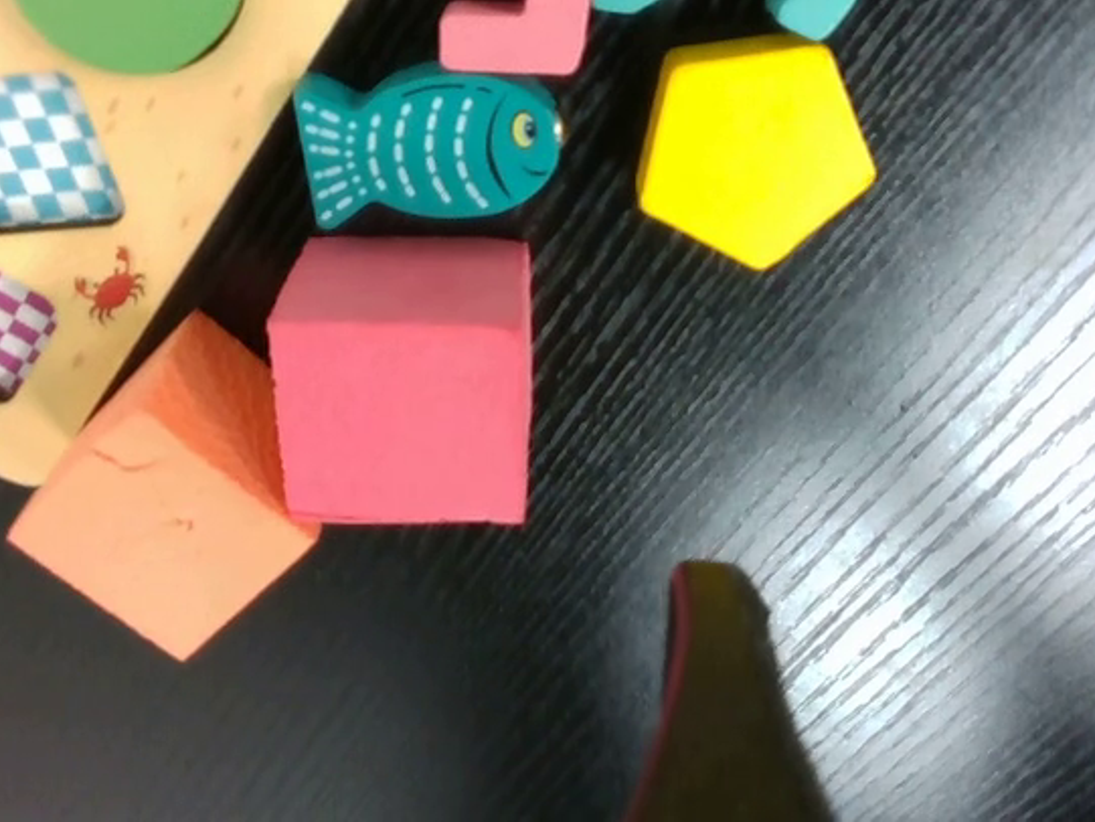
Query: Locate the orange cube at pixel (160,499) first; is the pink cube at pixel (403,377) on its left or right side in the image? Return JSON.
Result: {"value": "right"}
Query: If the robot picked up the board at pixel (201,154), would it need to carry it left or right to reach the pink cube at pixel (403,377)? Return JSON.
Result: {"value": "right"}
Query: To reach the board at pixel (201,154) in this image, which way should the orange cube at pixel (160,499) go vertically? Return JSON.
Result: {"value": "up"}
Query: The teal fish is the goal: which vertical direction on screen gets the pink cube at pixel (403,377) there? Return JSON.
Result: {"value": "up"}
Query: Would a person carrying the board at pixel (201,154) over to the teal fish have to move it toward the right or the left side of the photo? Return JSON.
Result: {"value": "right"}
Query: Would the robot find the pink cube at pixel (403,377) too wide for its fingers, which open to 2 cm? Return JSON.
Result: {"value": true}
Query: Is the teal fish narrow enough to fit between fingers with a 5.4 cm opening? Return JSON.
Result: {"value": true}
